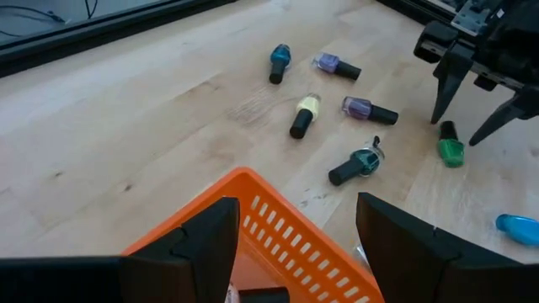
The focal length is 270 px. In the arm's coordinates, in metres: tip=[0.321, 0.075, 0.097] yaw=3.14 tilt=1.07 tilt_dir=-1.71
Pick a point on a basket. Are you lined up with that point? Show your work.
Basket: at (289, 257)
Where the gripper would land if lowered vertically: (250, 277)
Offset right in the picture ≈ 0.022 m
Offset up in the picture ≈ 0.008 m
Picture right, in the arm's axes = (cos(yaw), sin(yaw)) = (cos(3.14), sin(3.14)) = (-1.000, 0.002)
Picture up, in the arm's axes = (-sin(yaw), cos(yaw)) = (-0.002, -1.000)
Move = offset right × picture right + offset up × picture up = 0.022 × (-1.000, 0.002) + 0.008 × (-0.002, -1.000) = (-0.022, -0.008) m
Target = tip + move = (0.321, 0.075) + (-0.022, -0.008) = (0.299, 0.067) m
Length of the move = √((-0.022)² + (-0.008)²) = 0.023 m
Lined up (within 0.02 m)? 0.023 ≥ 0.02, so no
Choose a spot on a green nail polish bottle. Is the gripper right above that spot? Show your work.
Green nail polish bottle: at (450, 146)
Where the gripper would land if lowered vertically: (250, 277)
Offset right in the picture ≈ 0.209 m
Offset up in the picture ≈ 0.142 m
Picture right, in the arm's axes = (cos(yaw), sin(yaw)) = (cos(3.14), sin(3.14)) = (-1.000, 0.002)
Picture up, in the arm's axes = (-sin(yaw), cos(yaw)) = (-0.002, -1.000)
Move = offset right × picture right + offset up × picture up = 0.209 × (-1.000, 0.002) + 0.142 × (-0.002, -1.000) = (-0.209, -0.142) m
Target = tip + move = (0.321, 0.075) + (-0.209, -0.142) = (0.112, -0.067) m
Length of the move = √((-0.209)² + (-0.142)²) = 0.253 m
Lined up (within 0.02 m)? 0.253 ≥ 0.02, so no
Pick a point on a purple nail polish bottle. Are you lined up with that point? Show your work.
Purple nail polish bottle: at (358, 108)
Where the gripper would land if lowered vertically: (250, 277)
Offset right in the picture ≈ 0.108 m
Offset up in the picture ≈ 0.179 m
Picture right, in the arm's axes = (cos(yaw), sin(yaw)) = (cos(3.14), sin(3.14)) = (-1.000, 0.002)
Picture up, in the arm's axes = (-sin(yaw), cos(yaw)) = (-0.002, -1.000)
Move = offset right × picture right + offset up × picture up = 0.108 × (-1.000, 0.002) + 0.179 × (-0.002, -1.000) = (-0.108, -0.179) m
Target = tip + move = (0.321, 0.075) + (-0.108, -0.179) = (0.213, -0.104) m
Length of the move = √((-0.108)² + (-0.179)²) = 0.209 m
Lined up (within 0.02 m)? 0.209 ≥ 0.02, so no
